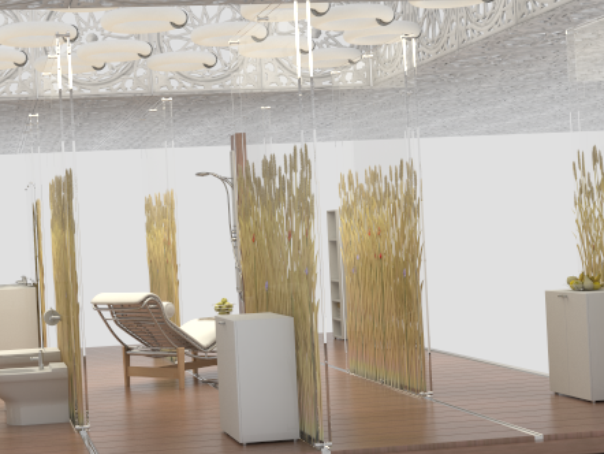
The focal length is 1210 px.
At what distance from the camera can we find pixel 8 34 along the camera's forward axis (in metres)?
10.0

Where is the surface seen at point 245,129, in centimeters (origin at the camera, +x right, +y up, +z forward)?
(-38, 66, 819)

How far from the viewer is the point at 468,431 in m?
7.31

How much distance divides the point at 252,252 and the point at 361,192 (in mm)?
1974

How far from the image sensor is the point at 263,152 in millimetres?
7720

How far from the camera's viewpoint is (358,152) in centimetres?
992

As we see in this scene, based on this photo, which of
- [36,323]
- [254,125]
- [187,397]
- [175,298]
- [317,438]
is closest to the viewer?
[317,438]

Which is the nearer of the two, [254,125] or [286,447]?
[286,447]

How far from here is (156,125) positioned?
1217cm

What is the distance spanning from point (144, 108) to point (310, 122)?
7618 millimetres

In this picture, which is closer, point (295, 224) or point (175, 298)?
point (295, 224)

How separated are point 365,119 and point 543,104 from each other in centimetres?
762

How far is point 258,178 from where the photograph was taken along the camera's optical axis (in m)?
7.87

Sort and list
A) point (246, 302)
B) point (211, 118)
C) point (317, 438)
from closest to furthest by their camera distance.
point (317, 438) < point (246, 302) < point (211, 118)

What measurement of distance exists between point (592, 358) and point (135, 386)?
3825mm

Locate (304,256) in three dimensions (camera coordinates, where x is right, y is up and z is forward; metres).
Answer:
(0.01, -0.17, 6.88)

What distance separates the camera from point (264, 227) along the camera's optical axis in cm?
779

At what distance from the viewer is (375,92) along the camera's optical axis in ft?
31.0

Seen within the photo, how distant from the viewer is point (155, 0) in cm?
792

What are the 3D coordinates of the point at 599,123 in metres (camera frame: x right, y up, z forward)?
(2.05, 0.72, 8.77)

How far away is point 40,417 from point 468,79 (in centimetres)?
700

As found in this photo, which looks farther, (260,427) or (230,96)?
(230,96)

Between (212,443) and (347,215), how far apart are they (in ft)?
11.7
